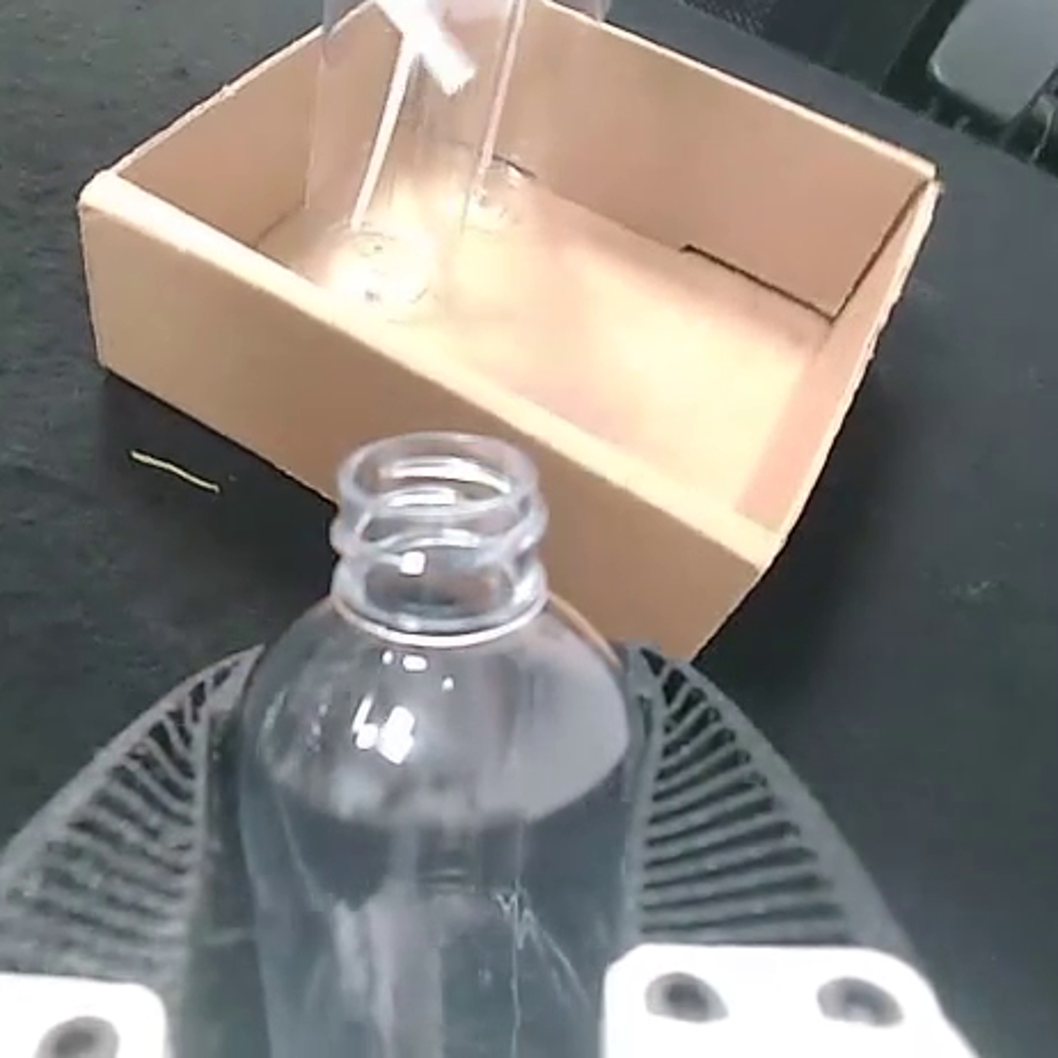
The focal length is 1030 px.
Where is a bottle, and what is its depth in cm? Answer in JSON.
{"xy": [438, 738], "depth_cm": 11.9}
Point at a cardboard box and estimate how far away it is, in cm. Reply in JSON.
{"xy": [667, 326], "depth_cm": 28.3}
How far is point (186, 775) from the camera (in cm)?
12.1
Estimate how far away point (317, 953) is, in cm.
12.2
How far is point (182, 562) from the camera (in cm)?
21.6
